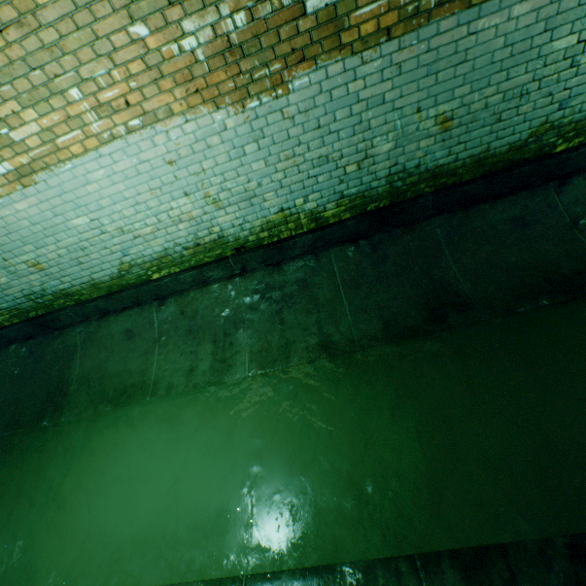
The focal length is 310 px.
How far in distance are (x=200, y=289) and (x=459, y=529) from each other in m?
3.56

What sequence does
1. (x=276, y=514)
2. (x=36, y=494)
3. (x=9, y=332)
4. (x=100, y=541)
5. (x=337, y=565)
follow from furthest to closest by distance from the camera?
(x=9, y=332) → (x=36, y=494) → (x=100, y=541) → (x=276, y=514) → (x=337, y=565)

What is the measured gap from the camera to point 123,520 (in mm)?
2912

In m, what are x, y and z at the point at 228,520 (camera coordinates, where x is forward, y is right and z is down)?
(2.66, -0.56, 1.98)

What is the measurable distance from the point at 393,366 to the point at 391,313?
0.59 m

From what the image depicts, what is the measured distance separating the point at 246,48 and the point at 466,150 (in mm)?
2421

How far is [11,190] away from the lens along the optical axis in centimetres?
319

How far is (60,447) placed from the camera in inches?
146

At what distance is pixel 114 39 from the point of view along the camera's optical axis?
2.40m

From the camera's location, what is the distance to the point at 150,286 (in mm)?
4171

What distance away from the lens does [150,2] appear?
7.45 feet

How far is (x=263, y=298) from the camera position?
155 inches

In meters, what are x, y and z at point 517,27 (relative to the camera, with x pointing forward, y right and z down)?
(2.66, 1.87, -2.20)

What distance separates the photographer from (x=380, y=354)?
10.8 feet

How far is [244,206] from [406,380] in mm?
2542

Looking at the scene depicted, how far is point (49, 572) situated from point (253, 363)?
263 cm

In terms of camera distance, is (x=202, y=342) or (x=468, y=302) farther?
(x=202, y=342)

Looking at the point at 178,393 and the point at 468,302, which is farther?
the point at 178,393

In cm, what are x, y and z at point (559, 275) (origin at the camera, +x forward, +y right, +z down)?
(313, 263, -17)

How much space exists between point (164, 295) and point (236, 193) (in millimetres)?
1828

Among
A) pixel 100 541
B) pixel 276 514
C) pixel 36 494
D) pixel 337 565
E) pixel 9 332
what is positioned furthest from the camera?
pixel 9 332

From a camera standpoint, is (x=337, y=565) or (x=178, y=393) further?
(x=178, y=393)

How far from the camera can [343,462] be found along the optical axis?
2.70 meters
